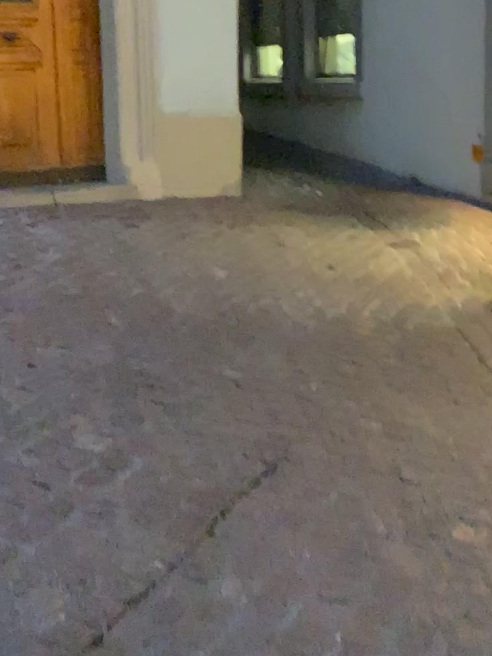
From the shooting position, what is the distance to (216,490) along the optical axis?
2815 millimetres

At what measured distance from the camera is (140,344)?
3.83m

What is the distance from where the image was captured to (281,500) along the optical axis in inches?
110

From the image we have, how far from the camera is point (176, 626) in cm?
223

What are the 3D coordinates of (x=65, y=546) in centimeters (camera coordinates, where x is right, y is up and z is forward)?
(-41, -49, 250)

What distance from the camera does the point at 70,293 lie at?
4.31 m

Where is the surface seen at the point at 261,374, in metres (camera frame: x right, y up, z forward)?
(0.05, -0.15, 3.64)

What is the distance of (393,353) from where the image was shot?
392 centimetres

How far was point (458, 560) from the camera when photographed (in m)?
2.55

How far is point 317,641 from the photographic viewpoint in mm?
2215

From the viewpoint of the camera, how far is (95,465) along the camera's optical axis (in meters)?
2.90
